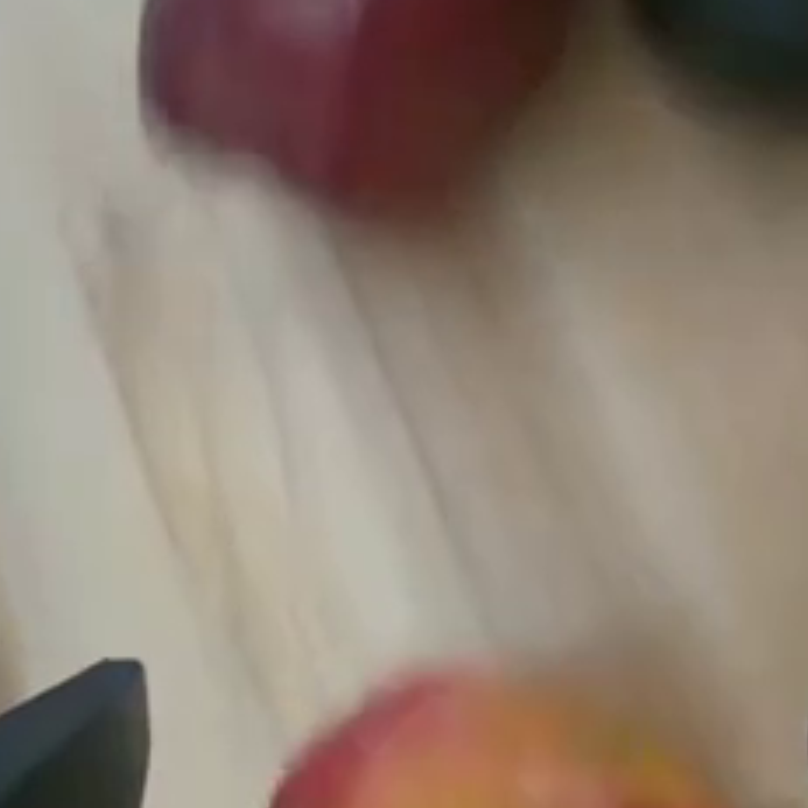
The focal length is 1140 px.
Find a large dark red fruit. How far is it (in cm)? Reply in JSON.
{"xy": [358, 12], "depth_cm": 15.0}
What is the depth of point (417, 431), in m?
0.198
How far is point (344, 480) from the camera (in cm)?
20.4
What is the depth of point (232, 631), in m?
0.211
